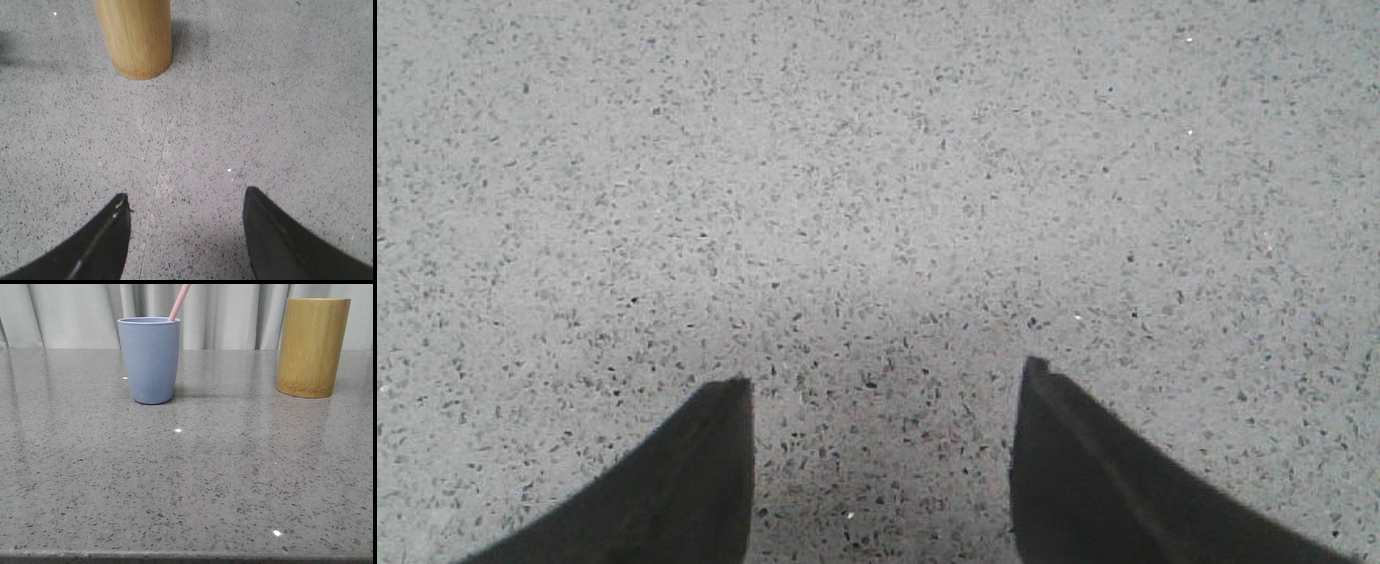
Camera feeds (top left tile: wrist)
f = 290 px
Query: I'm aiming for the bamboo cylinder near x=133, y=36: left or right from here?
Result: left
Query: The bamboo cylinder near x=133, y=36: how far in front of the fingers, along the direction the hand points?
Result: around 21.5 centimeters
